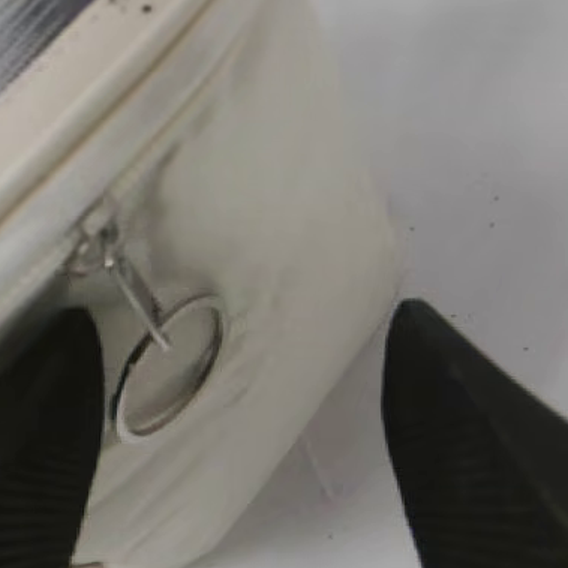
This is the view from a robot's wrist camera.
Q: From where this photo was taken, how far away is the bag at (56,108)?
a) 0.174 m
b) 0.097 m
A: b
Q: Side offset from my fingertips to the bag at (56,108)?
a) 0.024 m to the left
b) 0.024 m to the right
A: a
Q: Should the gripper go up or down in the onboard camera view so it's aimed squarely at the bag at (56,108)?
a) down
b) up
A: b
